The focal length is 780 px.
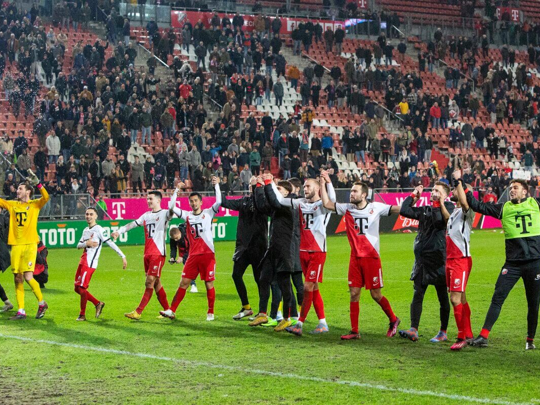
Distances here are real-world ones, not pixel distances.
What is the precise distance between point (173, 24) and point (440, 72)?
53.1 feet

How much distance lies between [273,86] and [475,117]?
12212mm

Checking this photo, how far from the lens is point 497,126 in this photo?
43134 millimetres

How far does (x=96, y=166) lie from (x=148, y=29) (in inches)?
486

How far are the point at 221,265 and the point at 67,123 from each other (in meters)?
11.8

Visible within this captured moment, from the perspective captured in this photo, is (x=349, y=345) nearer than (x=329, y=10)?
Yes

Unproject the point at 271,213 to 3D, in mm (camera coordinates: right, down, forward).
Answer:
(15, 167, 11493)

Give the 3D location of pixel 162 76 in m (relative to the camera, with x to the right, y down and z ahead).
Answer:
(-5.09, -5.97, 36.90)

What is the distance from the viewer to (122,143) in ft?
99.5

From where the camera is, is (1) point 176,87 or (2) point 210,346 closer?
(2) point 210,346

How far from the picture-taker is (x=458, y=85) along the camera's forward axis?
45.8m

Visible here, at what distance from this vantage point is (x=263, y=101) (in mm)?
37905

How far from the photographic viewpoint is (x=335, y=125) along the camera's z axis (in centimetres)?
3925

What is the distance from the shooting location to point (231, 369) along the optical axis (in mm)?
8544

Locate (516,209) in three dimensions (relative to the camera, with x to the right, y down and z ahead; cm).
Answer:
(304, 9, 968)

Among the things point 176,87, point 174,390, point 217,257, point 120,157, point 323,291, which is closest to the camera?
point 174,390

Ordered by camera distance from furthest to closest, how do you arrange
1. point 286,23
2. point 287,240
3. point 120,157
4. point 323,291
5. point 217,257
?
point 286,23, point 120,157, point 217,257, point 323,291, point 287,240

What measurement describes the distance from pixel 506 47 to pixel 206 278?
40.1 meters

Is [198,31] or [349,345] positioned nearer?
[349,345]

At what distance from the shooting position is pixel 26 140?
2946cm

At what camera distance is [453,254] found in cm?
999

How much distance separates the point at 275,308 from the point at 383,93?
3179cm

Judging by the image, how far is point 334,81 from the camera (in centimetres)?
4100
